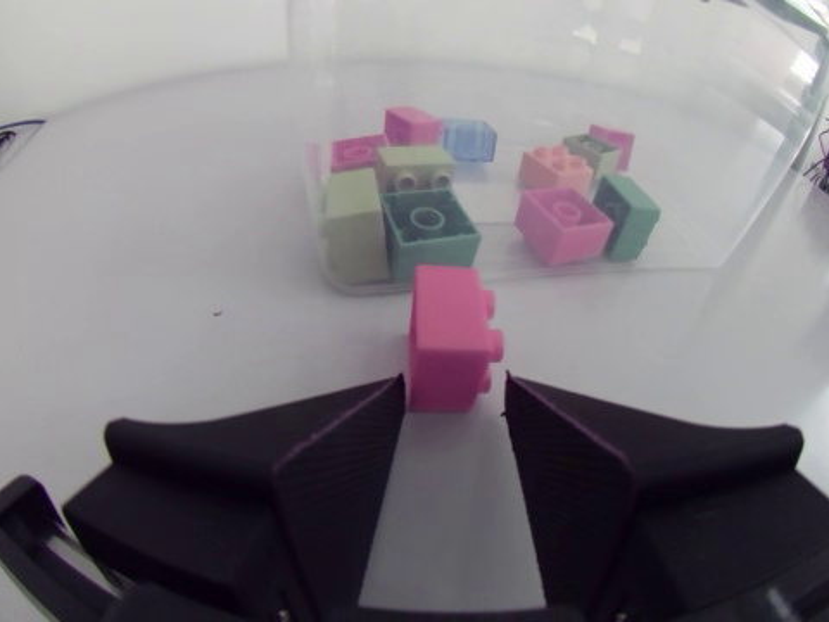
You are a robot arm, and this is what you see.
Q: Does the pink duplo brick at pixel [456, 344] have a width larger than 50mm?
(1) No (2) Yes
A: (1) No
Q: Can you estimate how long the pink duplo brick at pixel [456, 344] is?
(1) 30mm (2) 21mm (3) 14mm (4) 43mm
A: (4) 43mm
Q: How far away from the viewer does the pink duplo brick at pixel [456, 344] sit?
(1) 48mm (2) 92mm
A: (2) 92mm
